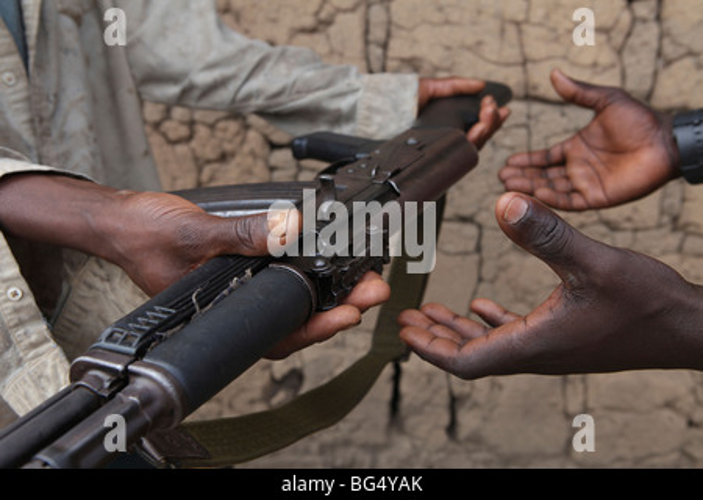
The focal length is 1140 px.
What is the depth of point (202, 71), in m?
1.22
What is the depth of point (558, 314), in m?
0.95
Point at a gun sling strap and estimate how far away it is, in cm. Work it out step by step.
Pixel: (308, 405)
Edges: (186, 467), (442, 217)
Apparent size = sqrt((442 - 186)^2 + (467 - 217)^2) = 358 px
Actual size ≈ 36.0 cm
Distance = focal length * actual size / apparent size = 1140 * 36.0 / 358 = 114.6 cm
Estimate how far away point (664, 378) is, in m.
1.64
